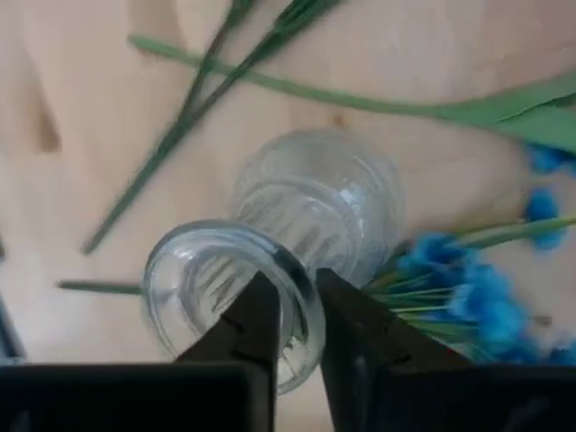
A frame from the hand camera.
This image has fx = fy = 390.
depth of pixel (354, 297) approx. 8.6 cm
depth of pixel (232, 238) approx. 10.1 cm
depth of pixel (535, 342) approx. 23.3 cm
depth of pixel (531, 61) approx. 20.2 cm
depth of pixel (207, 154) approx. 21.9 cm
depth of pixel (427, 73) approx. 20.5 cm
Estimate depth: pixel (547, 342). approx. 23.7 cm
